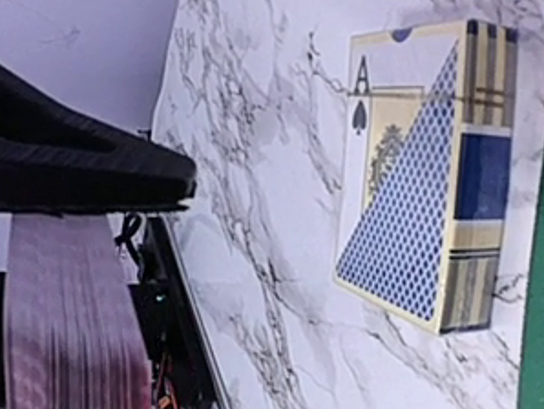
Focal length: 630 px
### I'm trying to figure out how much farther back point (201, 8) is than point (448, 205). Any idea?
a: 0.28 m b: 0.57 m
a: 0.28 m

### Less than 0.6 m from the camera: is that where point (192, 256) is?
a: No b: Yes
b: Yes

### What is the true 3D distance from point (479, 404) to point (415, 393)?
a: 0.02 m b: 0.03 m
b: 0.03 m

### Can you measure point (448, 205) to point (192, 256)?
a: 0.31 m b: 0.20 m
a: 0.31 m

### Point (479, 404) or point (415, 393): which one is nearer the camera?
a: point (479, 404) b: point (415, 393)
a: point (479, 404)

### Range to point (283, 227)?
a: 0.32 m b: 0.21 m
a: 0.32 m

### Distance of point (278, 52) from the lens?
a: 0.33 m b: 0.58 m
a: 0.33 m

